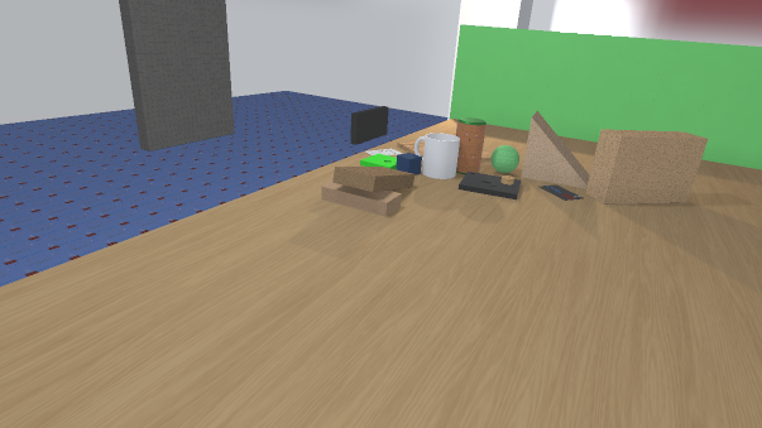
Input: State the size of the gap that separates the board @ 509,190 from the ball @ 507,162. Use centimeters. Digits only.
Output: 4.5
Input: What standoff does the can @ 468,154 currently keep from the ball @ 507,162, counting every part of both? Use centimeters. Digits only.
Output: 2.6
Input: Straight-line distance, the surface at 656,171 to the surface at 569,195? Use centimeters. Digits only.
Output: 17.6
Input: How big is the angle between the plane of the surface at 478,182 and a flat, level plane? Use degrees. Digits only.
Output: 2
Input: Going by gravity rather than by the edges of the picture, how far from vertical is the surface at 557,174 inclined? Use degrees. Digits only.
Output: 0
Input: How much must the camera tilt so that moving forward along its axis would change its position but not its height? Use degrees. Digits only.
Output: 23
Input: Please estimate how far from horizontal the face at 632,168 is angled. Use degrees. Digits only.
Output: 90
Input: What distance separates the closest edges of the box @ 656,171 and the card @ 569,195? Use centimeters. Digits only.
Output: 2.2
